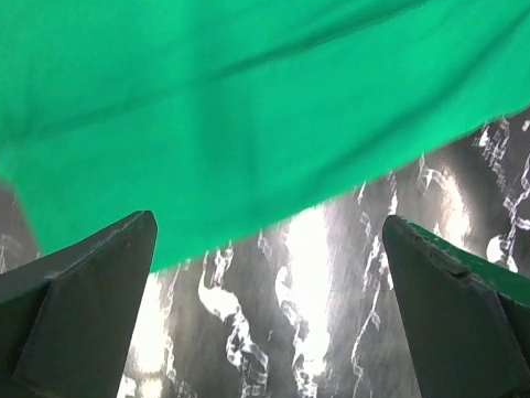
- sensor-to-green cloth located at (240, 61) distance: 29.3cm
- the green cloth left or right of hand: left
